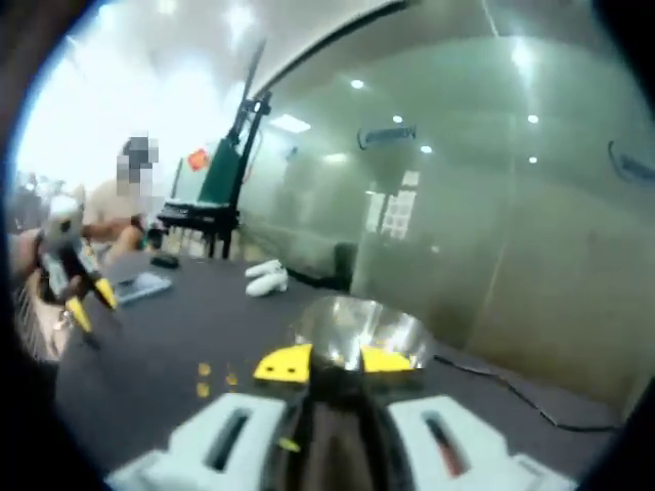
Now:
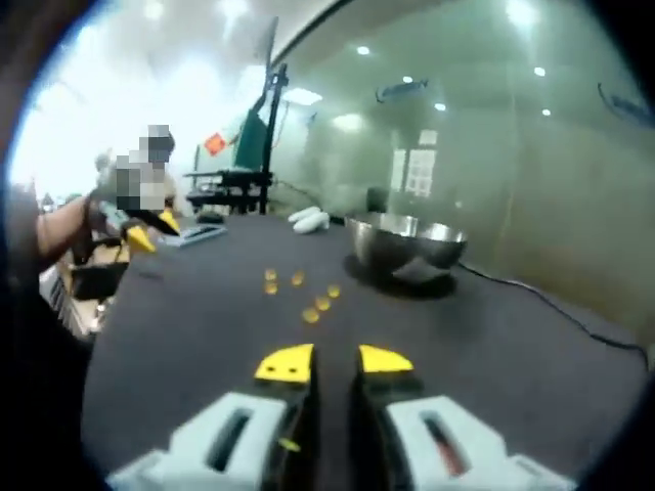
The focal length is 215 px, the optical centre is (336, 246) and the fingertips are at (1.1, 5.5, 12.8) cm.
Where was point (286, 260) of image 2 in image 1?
[233, 330]
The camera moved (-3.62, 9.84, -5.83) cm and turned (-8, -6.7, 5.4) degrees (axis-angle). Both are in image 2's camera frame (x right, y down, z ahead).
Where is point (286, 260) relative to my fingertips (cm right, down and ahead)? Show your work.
Match in image 1: (233, 330)
Lens distortion: too large to triangulate
Estimated depth ≈ 36.5 cm
Right of the camera ≈ -8.8 cm
Down from the camera ≈ 2.4 cm
From the fingertips = (right, down, depth) - fingertips = (-8.8, 2.4, 36.5) - (1.1, 5.5, 12.8) = (-9.9, -3.1, 23.7) cm
Between the fingers? no
